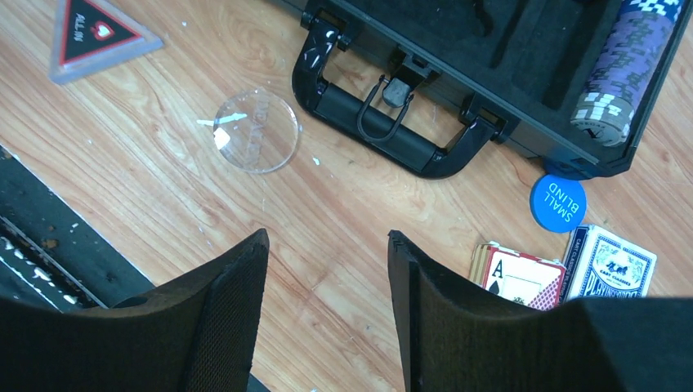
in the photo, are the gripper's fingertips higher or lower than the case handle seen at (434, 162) lower
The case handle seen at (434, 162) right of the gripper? yes
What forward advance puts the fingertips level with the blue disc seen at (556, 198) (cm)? 10.1 cm
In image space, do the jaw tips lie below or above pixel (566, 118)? below
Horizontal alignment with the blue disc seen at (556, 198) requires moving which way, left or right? right
